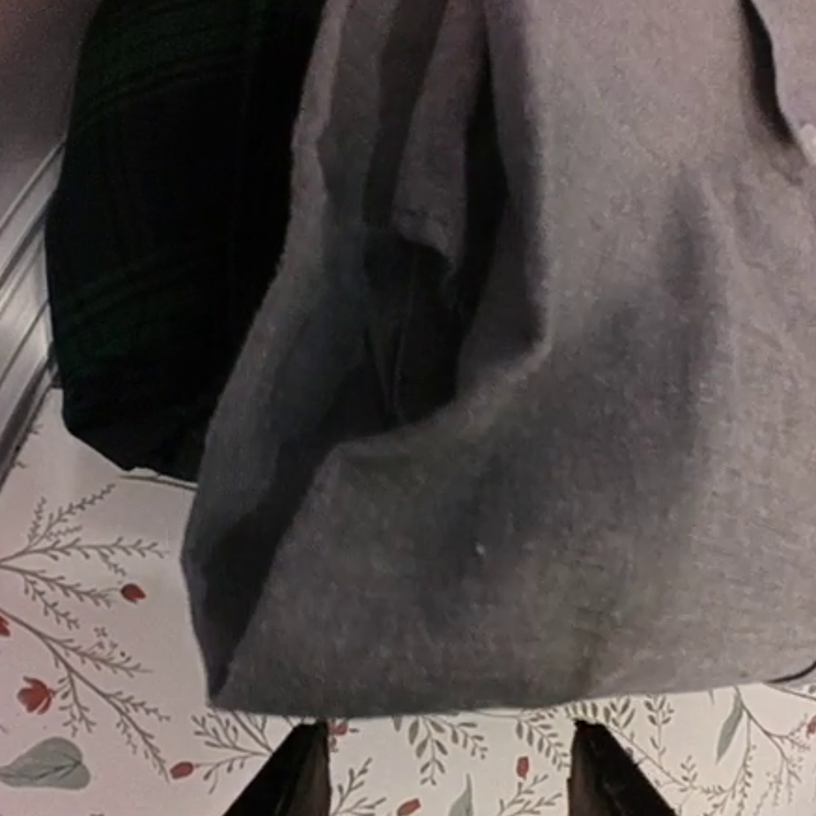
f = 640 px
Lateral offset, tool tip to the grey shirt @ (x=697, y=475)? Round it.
Should be 4 centimeters to the right.

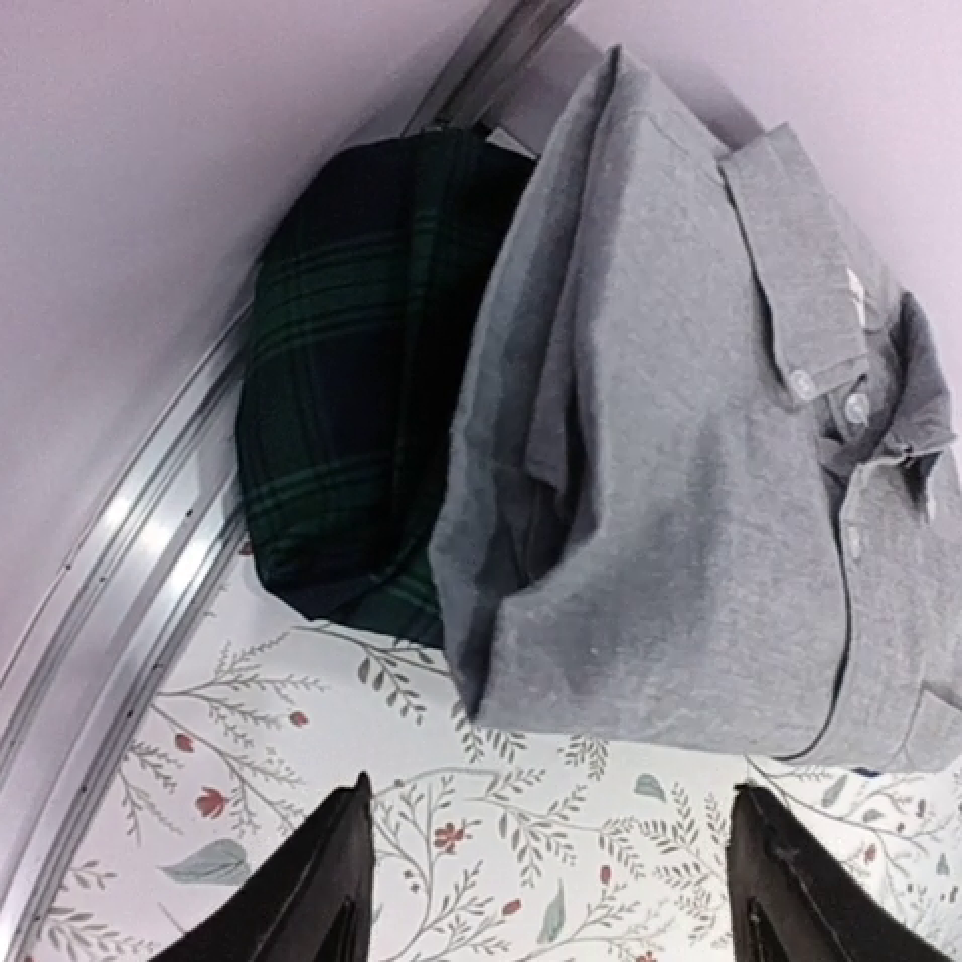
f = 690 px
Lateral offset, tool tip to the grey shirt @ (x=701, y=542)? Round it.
Should be 4 centimeters to the right.

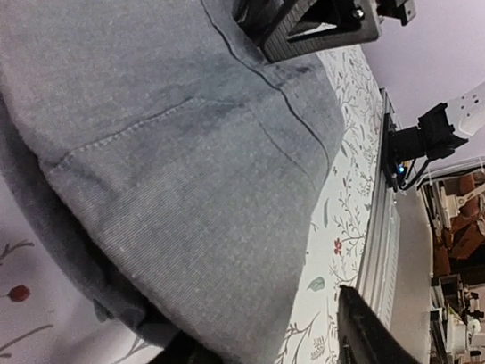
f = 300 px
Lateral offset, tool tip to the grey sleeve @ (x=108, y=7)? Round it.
Should be 7 centimeters to the left.

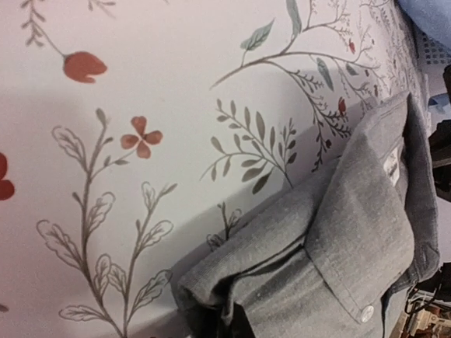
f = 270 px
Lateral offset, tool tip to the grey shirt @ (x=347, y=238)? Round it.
Should be 6 centimeters to the right.

